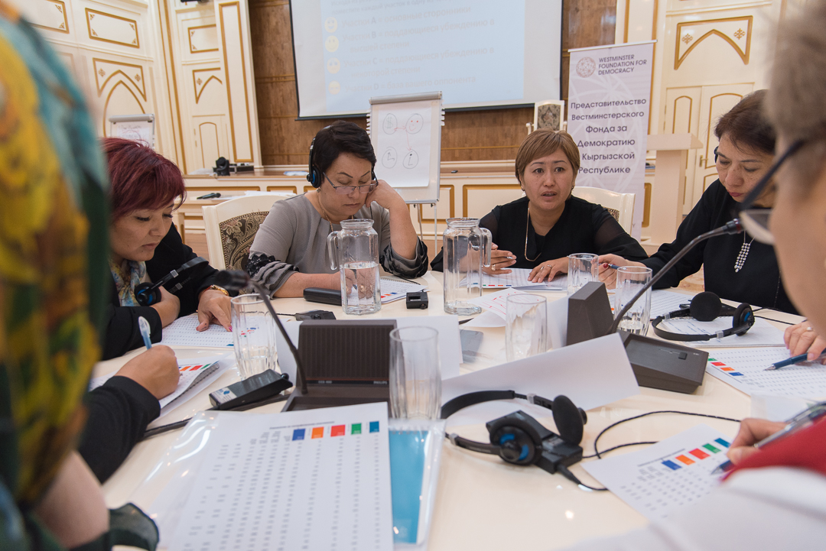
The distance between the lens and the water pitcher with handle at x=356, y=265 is 54.6 inches.
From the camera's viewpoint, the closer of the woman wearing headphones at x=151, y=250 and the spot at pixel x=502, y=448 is the spot at pixel x=502, y=448.
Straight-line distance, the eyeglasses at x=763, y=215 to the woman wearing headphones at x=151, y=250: 50.9 inches.
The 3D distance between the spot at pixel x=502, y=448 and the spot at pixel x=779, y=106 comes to 19.7 inches.
